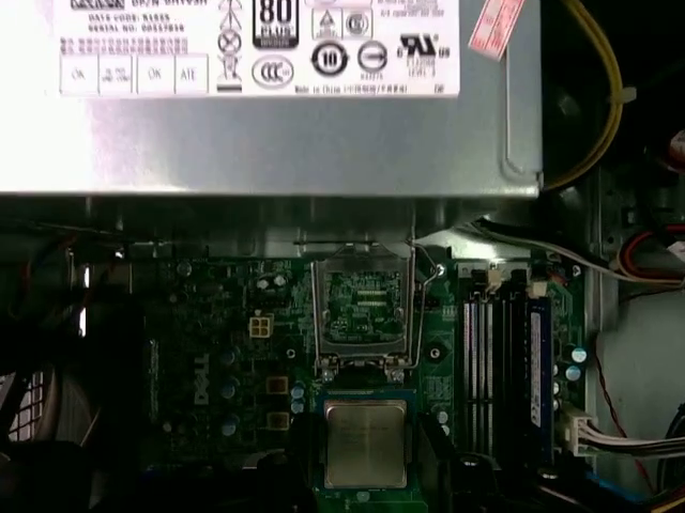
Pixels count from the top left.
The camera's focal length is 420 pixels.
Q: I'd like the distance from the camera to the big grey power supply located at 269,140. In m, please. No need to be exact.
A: 0.08 meters.
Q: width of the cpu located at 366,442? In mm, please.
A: 28 millimeters.
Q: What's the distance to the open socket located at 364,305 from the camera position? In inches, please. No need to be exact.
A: 9 inches.
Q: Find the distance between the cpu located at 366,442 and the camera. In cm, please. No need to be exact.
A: 15 centimeters.
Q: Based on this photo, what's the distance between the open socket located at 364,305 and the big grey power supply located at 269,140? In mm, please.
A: 151 millimeters.
